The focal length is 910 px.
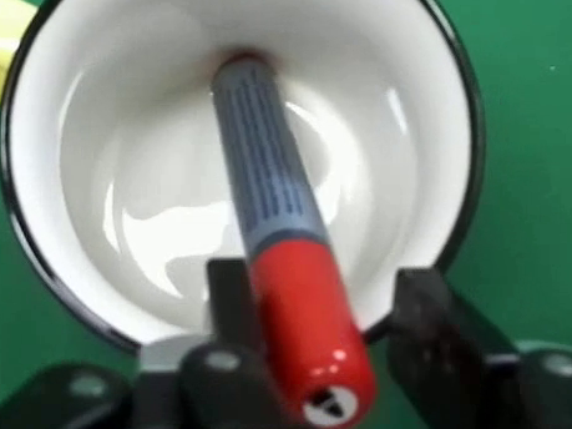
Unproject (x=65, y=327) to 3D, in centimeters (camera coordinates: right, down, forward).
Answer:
(-6.2, 3.2, 25.1)

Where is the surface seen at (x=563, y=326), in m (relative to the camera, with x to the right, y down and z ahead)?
(0.074, 0.030, 0.261)

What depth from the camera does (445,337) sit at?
150 mm

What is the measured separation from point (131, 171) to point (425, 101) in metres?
0.070

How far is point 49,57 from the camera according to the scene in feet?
0.576

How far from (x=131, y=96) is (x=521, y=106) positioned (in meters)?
0.119

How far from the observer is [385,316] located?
178mm

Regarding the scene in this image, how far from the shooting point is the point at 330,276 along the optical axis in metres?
0.163

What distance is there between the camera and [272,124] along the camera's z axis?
0.199 meters

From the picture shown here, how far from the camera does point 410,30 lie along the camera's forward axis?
19.2 centimetres

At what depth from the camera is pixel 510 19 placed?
0.904 ft

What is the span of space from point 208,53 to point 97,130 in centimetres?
3.4

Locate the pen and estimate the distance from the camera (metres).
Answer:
(284, 220), 0.173 metres

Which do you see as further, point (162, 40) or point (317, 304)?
point (162, 40)

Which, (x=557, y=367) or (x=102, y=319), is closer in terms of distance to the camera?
(x=557, y=367)

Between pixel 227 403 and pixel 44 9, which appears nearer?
pixel 227 403

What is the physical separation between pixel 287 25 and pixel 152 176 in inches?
1.86

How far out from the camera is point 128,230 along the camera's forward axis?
210 mm
